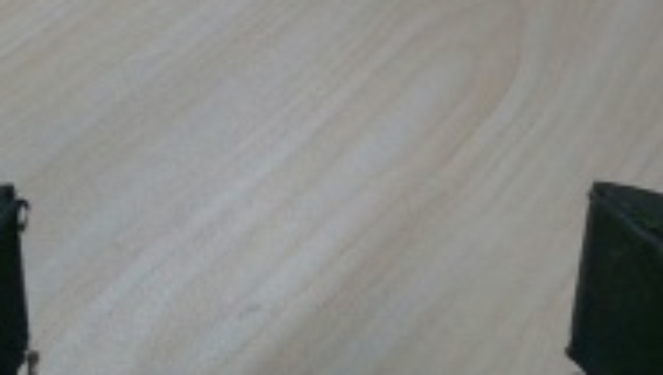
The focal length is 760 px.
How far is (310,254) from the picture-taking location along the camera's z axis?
0.150 meters

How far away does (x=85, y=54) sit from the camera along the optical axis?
0.166 metres

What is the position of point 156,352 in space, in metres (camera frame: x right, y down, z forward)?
(-0.031, 0.029, 0.133)

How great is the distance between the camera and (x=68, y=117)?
0.156 m

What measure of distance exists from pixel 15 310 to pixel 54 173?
65mm

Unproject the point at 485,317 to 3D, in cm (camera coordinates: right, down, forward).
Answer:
(2.9, 2.5, 15.1)

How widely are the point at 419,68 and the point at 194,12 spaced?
0.055m

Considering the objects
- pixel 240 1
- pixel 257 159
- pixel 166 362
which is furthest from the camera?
pixel 240 1

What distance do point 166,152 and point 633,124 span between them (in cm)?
10.9

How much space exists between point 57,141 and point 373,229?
0.067 metres

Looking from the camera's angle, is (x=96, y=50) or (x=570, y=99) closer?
(x=96, y=50)

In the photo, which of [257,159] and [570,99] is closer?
[257,159]

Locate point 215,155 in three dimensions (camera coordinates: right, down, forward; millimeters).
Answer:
(-25, -7, 158)

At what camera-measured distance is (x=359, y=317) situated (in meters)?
0.145

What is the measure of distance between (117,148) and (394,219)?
0.193ft

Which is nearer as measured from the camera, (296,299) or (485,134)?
(296,299)

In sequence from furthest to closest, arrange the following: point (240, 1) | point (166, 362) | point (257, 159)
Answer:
point (240, 1)
point (257, 159)
point (166, 362)

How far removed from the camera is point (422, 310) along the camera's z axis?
14.9 centimetres

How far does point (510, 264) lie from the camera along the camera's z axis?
159 millimetres

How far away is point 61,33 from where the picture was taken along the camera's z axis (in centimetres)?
16.8

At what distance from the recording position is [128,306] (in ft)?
0.446

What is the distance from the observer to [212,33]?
177 millimetres

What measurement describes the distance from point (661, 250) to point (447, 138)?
101 millimetres
